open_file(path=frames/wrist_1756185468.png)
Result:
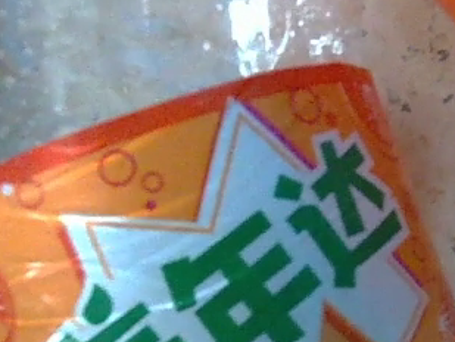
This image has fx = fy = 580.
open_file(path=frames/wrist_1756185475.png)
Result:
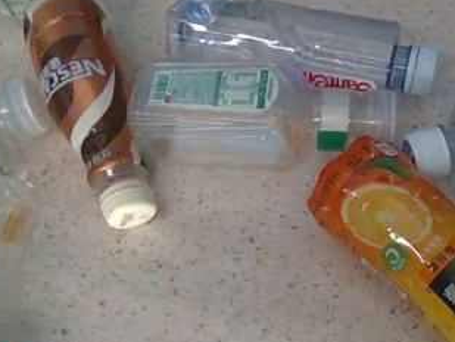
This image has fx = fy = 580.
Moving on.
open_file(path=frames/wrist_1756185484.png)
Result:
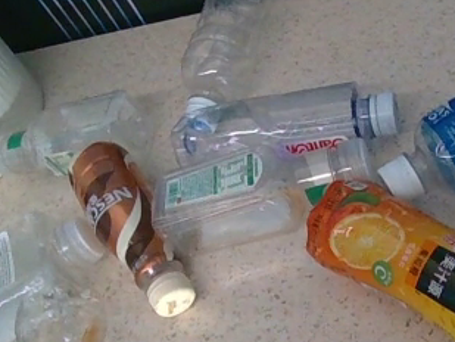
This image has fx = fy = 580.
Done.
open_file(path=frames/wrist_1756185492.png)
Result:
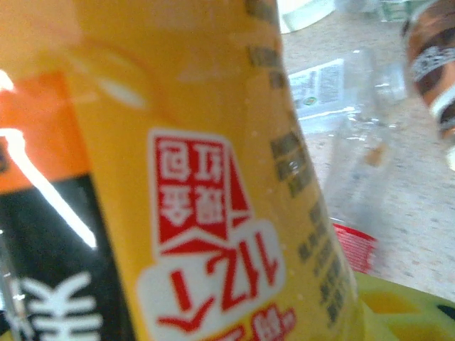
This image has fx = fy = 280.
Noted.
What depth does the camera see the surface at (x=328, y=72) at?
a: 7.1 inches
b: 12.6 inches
b
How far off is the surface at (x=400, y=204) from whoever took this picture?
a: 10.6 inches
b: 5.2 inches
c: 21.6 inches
a
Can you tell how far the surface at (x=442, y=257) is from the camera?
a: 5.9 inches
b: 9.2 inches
b
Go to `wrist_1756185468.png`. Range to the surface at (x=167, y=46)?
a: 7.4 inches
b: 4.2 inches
b
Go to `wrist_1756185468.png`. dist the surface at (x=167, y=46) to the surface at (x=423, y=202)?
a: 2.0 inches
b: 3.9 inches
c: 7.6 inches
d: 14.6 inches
a
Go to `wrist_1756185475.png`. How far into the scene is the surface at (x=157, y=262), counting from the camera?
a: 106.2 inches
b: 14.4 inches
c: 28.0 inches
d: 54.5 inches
b
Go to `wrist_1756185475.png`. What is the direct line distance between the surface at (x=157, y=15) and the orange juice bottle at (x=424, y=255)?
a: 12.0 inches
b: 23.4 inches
a
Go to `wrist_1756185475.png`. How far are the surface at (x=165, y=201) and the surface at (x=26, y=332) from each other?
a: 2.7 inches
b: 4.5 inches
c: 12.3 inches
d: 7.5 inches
b
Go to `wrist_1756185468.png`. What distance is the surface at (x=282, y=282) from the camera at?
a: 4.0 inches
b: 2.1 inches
b
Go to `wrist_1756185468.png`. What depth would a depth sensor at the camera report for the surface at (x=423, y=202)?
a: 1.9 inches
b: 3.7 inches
b
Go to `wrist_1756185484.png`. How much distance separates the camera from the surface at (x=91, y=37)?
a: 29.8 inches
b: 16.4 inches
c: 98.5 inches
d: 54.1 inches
a
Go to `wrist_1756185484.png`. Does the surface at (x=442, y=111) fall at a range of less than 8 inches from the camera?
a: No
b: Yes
a
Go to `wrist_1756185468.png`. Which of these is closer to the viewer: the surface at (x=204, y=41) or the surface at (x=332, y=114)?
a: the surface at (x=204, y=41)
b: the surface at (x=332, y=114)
b
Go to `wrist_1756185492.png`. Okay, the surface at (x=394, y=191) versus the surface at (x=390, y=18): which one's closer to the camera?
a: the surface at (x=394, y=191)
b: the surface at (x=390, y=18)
a
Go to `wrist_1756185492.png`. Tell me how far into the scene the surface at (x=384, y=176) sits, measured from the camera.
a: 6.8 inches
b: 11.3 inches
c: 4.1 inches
b
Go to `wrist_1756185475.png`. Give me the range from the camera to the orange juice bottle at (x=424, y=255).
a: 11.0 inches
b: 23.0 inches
a
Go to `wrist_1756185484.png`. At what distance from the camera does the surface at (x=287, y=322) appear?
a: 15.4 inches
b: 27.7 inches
a
